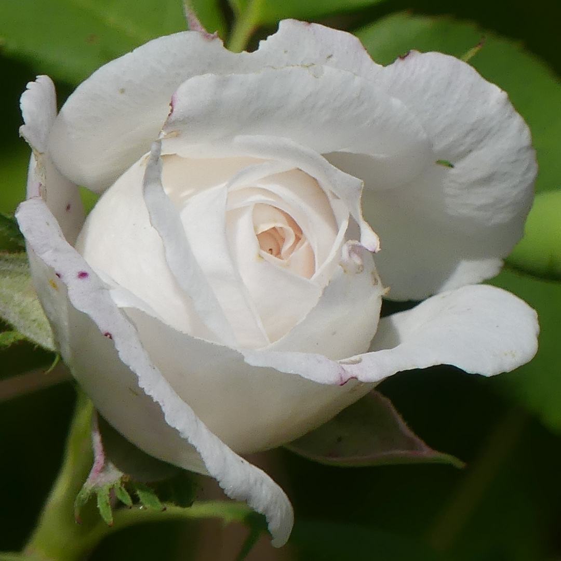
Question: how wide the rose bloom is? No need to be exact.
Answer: Approx. 0.05 m.

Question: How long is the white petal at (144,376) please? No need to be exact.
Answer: Approx. 0.04 m.

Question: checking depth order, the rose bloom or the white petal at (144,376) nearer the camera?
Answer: The white petal.

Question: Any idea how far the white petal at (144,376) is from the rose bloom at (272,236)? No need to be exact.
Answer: Approx. 0.03 m.

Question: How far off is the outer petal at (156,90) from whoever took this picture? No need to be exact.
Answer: Approx. 0.13 m.

